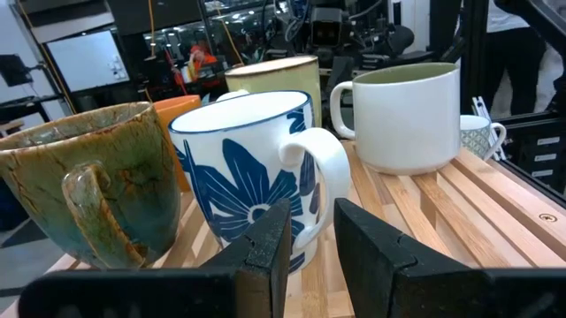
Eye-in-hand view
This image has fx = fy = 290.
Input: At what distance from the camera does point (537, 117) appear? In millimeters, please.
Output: 707
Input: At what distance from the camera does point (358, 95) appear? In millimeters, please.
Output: 281
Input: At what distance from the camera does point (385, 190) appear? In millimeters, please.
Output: 264
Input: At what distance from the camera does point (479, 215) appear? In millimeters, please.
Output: 209
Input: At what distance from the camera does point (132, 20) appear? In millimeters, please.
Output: 4013
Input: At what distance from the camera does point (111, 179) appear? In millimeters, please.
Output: 175
